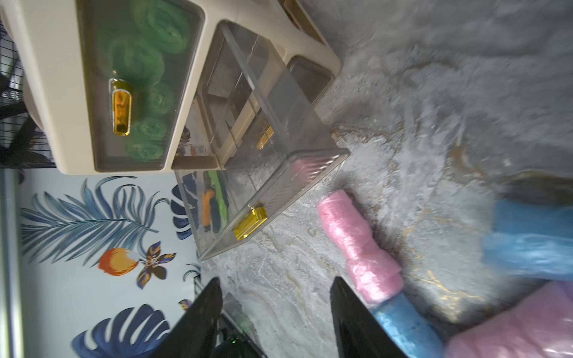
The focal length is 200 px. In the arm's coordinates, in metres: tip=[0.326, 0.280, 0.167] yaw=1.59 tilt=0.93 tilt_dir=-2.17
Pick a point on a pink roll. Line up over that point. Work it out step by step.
Pink roll: pixel (357, 242)
Spot straight below the gripper: (393, 232)
Gap right in the image ≈ -0.024 m
Gap up in the image ≈ -0.010 m
Image right, in the arm's axes = (cos(yaw), sin(yaw)) = (cos(1.59), sin(1.59)) = (-0.019, 1.000)
Image up, in the arm's axes = (-sin(yaw), cos(yaw)) = (-1.000, -0.019)
Move = gap right * image right + gap up * image up = -0.024 * (-0.019, 1.000) + (-0.010) * (-1.000, -0.019) = (0.010, -0.024) m
Target = tip + move = (0.326, 0.280) + (0.010, -0.024) = (0.336, 0.256) m
Distance to move = sqrt(0.010^2 + (-0.024)^2) = 0.026 m
Lined up to begin with (within 0.02 m)? 0.026 >= 0.02, so no
